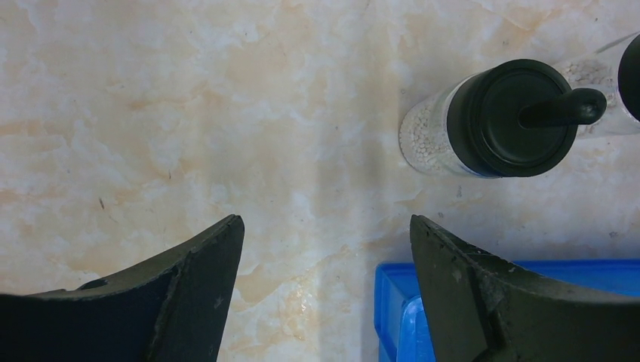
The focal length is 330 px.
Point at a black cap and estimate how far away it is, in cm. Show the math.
Position in the image: (505, 150)
Opposite edges: (502, 64), (520, 177)
Span in pixels = √((520 - 502)² + (177 - 64)²) = 114 px
Real span ≈ 5.9 cm
Depth = focal length × real span / span in pixels = 330 × 5.9 / 114 = 17.1 cm
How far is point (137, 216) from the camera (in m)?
0.255
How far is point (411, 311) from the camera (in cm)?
19.1
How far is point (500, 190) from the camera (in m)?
0.283
